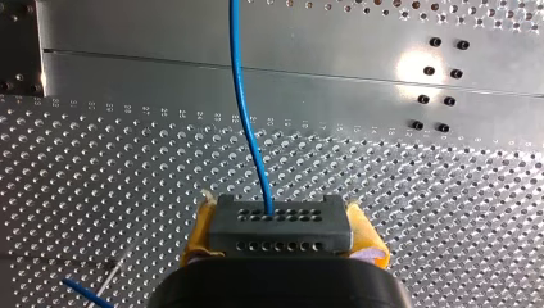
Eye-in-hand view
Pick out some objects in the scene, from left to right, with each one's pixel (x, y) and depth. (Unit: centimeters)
- black screw: [4, 85]; 41.7 cm
- black metal bracket: [21, 67]; 41.4 cm

